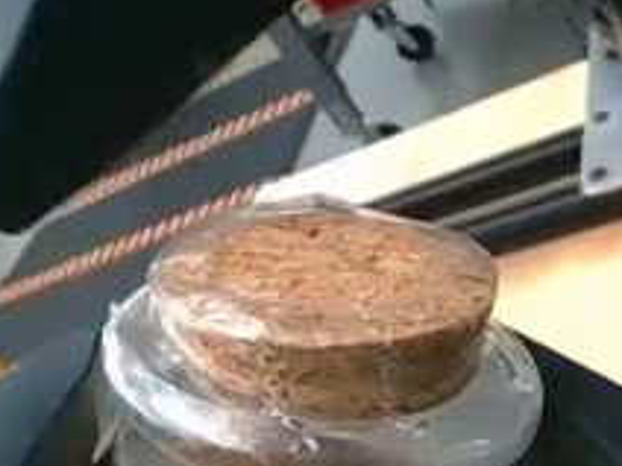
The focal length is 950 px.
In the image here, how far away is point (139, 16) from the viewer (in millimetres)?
101

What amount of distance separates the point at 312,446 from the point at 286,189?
0.716m

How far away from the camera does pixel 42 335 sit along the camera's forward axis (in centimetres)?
307.8

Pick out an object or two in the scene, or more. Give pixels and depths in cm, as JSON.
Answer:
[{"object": "cork-topped jar", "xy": [318, 435], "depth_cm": 6.9}]

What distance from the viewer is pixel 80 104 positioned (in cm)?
9.7

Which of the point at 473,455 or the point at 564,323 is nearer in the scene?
the point at 473,455

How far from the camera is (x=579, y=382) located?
0.087 meters

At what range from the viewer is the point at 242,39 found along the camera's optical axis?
114mm

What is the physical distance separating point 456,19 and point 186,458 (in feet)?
9.900

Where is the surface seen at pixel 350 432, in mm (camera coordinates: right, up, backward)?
(3, -14, -69)

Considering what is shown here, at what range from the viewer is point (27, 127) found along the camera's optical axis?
9.3 cm

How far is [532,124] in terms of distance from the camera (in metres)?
0.626

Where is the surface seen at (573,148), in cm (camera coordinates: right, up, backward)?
(14.6, 4.9, -55.3)

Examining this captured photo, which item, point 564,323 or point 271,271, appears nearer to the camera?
point 271,271

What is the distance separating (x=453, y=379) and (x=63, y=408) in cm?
3.3

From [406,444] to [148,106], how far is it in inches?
2.03

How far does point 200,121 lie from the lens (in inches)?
148.11

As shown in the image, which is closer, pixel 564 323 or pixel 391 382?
pixel 391 382
